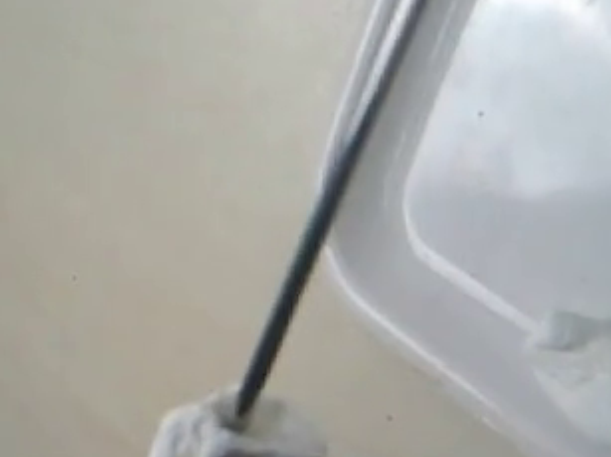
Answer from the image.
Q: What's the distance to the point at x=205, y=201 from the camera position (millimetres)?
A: 266 millimetres
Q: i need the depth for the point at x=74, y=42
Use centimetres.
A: 30.7 centimetres
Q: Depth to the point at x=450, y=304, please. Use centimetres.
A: 20.8 centimetres
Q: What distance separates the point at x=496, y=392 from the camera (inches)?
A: 7.7 inches
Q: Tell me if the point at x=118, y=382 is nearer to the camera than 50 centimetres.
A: yes
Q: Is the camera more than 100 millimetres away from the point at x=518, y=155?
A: yes
